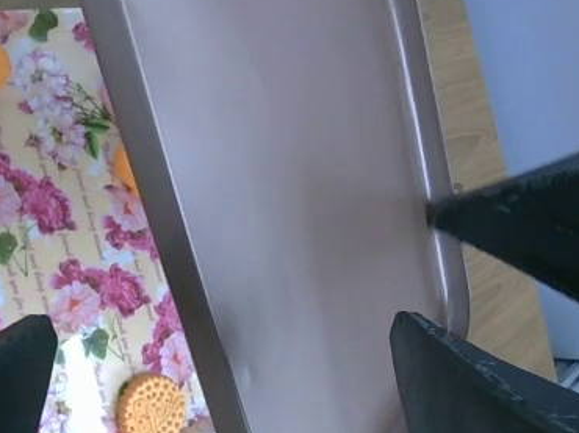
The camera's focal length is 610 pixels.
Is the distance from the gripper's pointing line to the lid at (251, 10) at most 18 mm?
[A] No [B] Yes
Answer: A
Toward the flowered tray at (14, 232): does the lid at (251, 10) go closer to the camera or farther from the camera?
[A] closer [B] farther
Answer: B
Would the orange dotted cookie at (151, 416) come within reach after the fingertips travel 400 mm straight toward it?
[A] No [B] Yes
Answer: B
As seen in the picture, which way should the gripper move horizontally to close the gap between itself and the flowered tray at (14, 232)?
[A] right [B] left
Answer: B
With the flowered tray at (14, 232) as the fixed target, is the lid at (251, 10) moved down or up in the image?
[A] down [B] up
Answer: A
